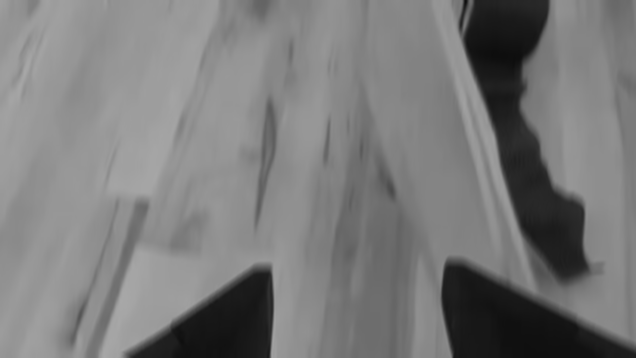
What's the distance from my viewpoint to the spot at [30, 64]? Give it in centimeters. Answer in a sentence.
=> The distance between the lens and the spot at [30, 64] is 35.3 centimeters.
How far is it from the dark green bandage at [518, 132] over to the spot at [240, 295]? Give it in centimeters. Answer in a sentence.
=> The Euclidean distance from the dark green bandage at [518, 132] to the spot at [240, 295] measures 29.4 centimeters.
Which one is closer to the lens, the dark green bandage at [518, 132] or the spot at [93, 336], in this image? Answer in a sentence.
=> Comparing the dark green bandage at [518, 132] and the spot at [93, 336], the smaller distance from the camera belongs to the spot at [93, 336].
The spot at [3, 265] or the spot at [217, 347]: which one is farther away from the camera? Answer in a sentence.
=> Ranking the spot at [3, 265] and the spot at [217, 347] by depth, the farther comes out as the spot at [3, 265].
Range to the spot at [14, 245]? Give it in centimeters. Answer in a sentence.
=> The camera is separated from the spot at [14, 245] by 28.8 centimeters.
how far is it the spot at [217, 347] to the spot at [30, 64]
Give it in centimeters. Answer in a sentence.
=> From the spot at [217, 347] to the spot at [30, 64] it is 36.5 centimeters.
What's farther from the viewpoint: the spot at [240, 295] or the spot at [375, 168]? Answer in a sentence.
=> Between the spot at [240, 295] and the spot at [375, 168], the object deeper in the scene is the spot at [375, 168].
